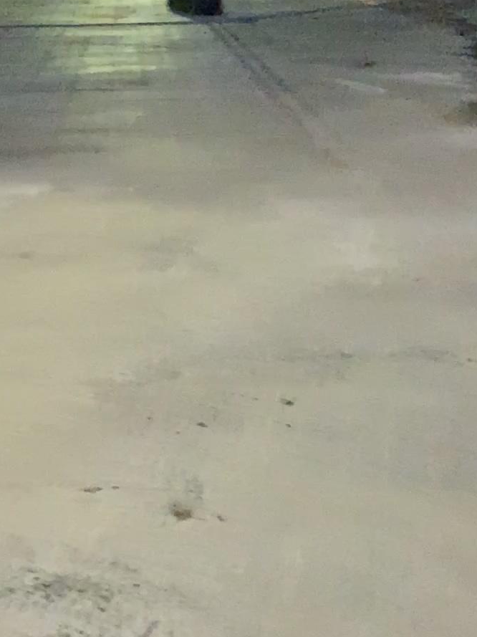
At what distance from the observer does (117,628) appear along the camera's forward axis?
2.22m

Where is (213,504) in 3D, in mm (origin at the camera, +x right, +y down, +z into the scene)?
(-56, 425, 2621)

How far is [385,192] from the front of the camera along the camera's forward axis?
4.82 meters

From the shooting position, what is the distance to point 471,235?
14.0ft

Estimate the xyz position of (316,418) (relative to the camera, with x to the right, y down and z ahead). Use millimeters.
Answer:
(204, 261, 2996)

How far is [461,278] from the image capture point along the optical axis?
3883 mm

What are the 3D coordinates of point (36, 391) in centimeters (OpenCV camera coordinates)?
(-56, 20, 319)

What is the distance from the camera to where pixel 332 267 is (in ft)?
13.2

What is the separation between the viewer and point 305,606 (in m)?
2.28

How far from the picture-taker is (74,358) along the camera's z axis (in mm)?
3386

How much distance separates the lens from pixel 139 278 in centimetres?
398

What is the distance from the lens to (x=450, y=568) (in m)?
2.38
